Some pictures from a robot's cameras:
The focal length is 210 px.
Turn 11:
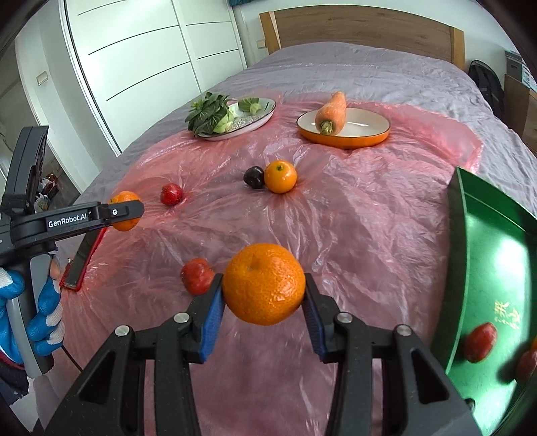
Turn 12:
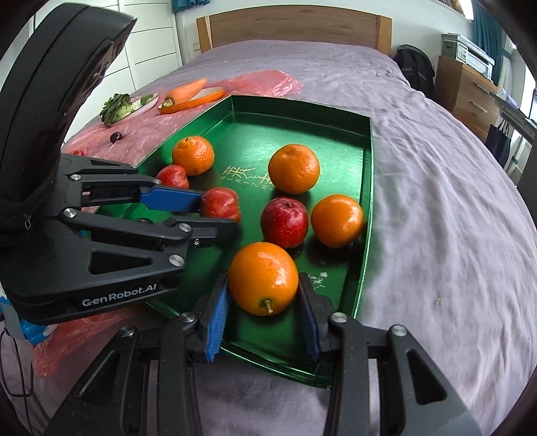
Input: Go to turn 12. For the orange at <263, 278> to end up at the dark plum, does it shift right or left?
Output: Left.
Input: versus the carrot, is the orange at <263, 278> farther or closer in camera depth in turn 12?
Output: Closer.
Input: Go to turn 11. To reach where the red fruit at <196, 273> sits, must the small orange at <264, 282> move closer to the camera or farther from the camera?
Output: Farther.
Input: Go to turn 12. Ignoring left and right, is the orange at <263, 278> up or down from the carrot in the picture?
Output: Down.
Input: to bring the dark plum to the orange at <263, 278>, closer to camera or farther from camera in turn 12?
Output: Closer.
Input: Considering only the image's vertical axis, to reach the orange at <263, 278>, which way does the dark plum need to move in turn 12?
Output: Down.
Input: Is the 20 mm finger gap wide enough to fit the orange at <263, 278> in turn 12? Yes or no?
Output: No.
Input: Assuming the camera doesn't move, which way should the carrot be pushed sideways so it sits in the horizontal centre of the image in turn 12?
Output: Right.
